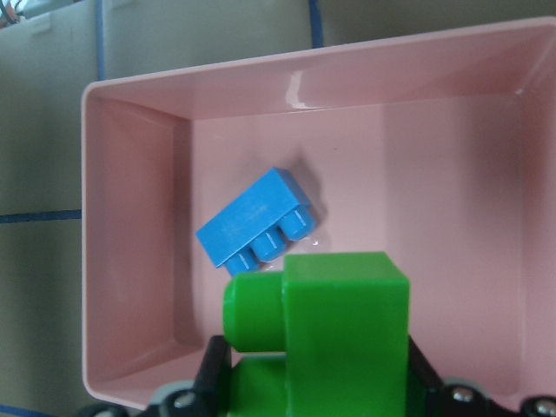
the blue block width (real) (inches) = 2.3
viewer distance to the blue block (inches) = 13.1
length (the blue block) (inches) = 3.8
